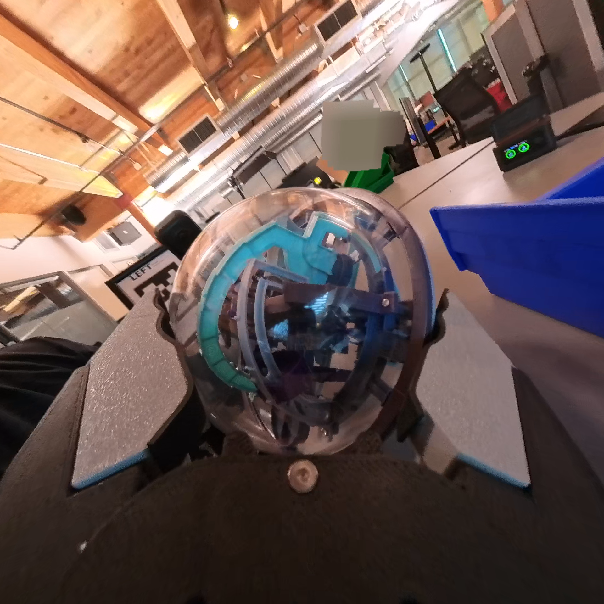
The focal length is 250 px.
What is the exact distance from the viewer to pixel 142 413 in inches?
2.55

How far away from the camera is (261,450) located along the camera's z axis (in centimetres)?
11.0

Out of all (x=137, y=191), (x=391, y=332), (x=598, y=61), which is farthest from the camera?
(x=137, y=191)

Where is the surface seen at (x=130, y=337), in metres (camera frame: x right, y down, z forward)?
(-0.060, 0.012, 0.090)

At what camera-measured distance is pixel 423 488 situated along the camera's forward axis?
4.8 centimetres

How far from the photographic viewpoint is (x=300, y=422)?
10.8cm

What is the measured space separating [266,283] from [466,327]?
82 millimetres

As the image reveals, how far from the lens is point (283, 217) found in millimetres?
122

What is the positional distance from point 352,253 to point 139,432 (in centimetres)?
9.7

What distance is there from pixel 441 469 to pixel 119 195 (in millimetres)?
6230

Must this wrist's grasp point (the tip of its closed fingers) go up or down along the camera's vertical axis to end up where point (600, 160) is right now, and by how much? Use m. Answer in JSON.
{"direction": "up", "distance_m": 0.105}

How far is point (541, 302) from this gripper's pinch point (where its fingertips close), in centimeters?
17.1

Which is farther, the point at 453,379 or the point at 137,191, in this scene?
the point at 137,191

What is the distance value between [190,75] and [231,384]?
545.0 centimetres

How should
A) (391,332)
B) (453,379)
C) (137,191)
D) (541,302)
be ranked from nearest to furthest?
1. (453,379)
2. (391,332)
3. (541,302)
4. (137,191)

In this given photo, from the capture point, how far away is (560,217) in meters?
0.116

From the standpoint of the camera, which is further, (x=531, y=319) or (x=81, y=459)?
(x=531, y=319)

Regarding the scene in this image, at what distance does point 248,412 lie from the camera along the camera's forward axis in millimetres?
111

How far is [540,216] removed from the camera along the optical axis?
4.90 inches

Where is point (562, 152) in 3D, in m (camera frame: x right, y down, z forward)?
(0.400, -0.230, 0.389)

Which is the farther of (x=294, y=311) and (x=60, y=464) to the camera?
(x=294, y=311)

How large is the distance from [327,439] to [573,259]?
15.1cm

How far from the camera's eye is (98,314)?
14.659 ft

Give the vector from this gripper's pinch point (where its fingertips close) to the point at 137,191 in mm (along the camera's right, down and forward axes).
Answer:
(-3172, -2118, 4720)

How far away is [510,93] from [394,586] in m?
1.128

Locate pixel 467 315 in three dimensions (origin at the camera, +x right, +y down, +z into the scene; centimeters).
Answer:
(6.7, 0.5, 10.2)

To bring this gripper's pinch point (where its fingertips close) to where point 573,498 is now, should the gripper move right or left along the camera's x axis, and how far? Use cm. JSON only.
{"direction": "right", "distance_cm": 5.4}
